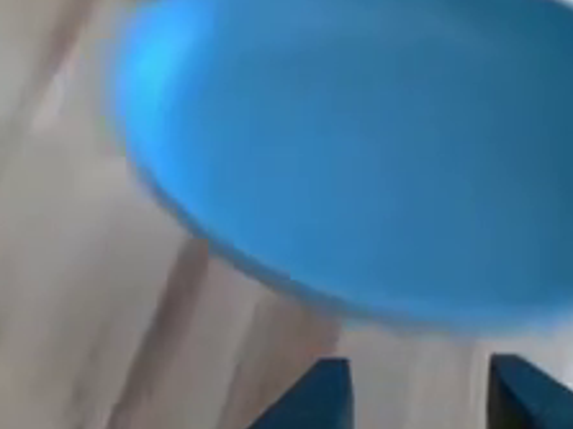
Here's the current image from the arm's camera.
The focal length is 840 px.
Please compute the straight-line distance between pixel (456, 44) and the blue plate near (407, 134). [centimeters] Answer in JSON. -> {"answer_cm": 5.1}
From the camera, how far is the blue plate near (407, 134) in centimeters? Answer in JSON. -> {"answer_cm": 28.9}
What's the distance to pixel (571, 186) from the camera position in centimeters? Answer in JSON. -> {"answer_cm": 28.0}
